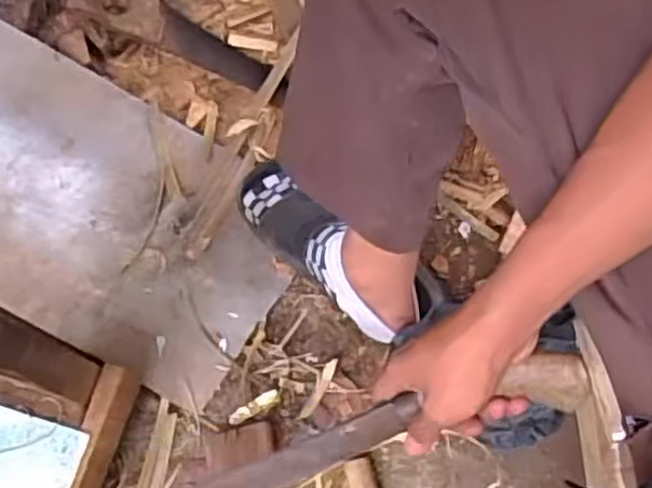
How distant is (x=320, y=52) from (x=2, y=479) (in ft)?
1.558

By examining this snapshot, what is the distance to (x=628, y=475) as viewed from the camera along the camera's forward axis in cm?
55.3

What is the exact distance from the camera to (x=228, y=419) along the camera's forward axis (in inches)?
32.37

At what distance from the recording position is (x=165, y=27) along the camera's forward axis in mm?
930

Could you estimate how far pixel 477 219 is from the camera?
2.892 ft

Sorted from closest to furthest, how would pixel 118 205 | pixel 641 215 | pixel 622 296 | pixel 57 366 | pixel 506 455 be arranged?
1. pixel 641 215
2. pixel 622 296
3. pixel 57 366
4. pixel 506 455
5. pixel 118 205

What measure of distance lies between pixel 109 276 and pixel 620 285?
22.75 inches

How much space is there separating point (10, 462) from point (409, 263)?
16.25 inches

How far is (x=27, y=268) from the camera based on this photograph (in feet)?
2.788

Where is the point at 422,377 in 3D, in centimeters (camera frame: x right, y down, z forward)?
(6.5, 8.9, 50.1)

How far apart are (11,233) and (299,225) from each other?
313mm

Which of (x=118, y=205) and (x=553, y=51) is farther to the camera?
(x=118, y=205)

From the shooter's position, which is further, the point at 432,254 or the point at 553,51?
the point at 432,254

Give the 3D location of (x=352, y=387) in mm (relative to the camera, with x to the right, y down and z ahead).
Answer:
(29, 157, 830)

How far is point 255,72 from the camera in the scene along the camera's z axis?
95.0 centimetres

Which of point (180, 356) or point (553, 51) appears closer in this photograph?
point (553, 51)

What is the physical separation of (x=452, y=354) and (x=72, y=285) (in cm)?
51.2

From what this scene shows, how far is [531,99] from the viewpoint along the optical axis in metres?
0.468

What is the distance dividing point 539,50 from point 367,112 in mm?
186

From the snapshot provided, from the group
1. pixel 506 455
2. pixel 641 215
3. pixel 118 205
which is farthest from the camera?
pixel 118 205

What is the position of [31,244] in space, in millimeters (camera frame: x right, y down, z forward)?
(-317, 2, 856)

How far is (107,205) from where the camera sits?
0.881 m

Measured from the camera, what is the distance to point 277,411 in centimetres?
81.8
